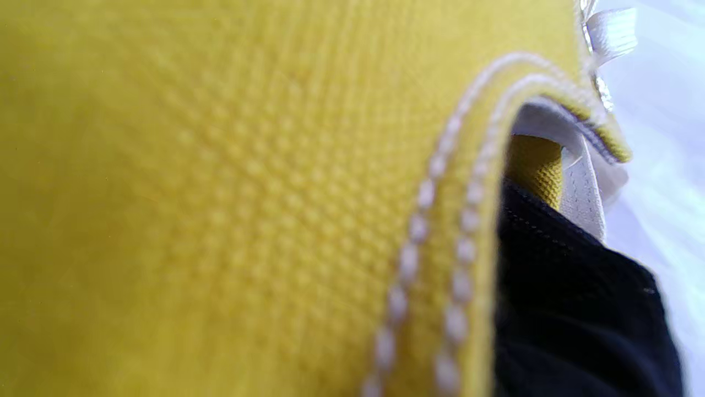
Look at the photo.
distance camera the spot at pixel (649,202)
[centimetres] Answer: 36.6 centimetres
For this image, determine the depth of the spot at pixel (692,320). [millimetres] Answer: 330 millimetres
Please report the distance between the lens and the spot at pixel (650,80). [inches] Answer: 15.7 inches
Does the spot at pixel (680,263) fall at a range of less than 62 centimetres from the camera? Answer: Yes
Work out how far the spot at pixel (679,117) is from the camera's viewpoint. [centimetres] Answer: 38.2 centimetres
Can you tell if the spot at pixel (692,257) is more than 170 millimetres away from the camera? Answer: Yes
